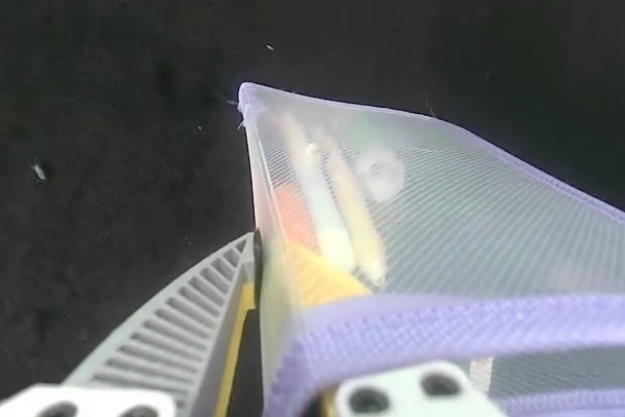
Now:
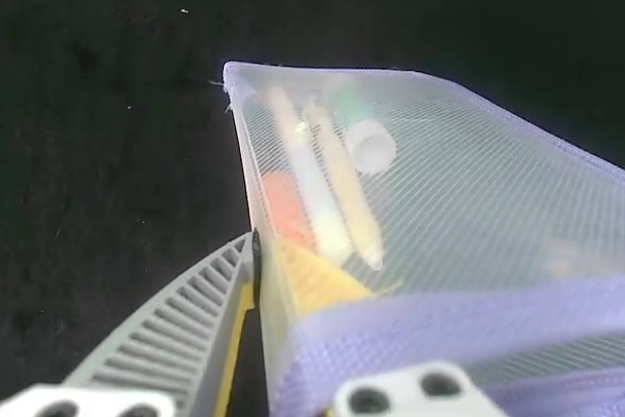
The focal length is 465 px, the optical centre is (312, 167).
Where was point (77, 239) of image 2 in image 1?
[120, 248]
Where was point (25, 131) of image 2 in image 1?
[94, 133]
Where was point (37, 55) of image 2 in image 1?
[124, 63]
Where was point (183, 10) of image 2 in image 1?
[268, 46]
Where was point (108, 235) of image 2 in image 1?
[151, 249]
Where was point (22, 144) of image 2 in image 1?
[88, 145]
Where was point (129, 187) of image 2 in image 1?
[183, 206]
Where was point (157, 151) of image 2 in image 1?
[217, 176]
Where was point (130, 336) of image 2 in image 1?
on the gripper
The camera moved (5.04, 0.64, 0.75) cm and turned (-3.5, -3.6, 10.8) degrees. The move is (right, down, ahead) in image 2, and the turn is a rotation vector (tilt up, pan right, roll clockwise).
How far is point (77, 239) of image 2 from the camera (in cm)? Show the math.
Same point in image 1: (120, 248)
Lens distortion: small
Without the rotation = (120, 248) rotated by (3.5, 3.6, -10.8) degrees = (170, 248)
Disparity in x = 170 − 77 = 93 px
Pixels from centre = 170 − 312 = -142 px
Depth = (focal length × move right − pixels from centre × move ahead) / disparity = (465 × 5.04 − (-142) × 0.75) / 93 = (2343.6 − (-106.5)) / 93 = 2450.1 / 93 = 26.3 cm
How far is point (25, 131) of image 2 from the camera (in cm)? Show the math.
Same point in image 1: (94, 133)
Lens distortion: small
Without the rotation = (94, 133) rotated by (3.5, 3.6, -10.8) degrees = (123, 144)
Disparity in x = 123 − 25 = 98 px
Pixels from centre = 123 − 312 = -189 px
Depth = (focal length × move right − pixels from centre × move ahead) / disparity = (465 × 5.04 − (-189) × 0.75) / 98 = (2343.6 − (-141.75)) / 98 = 2485.35 / 98 = 25.4 cm
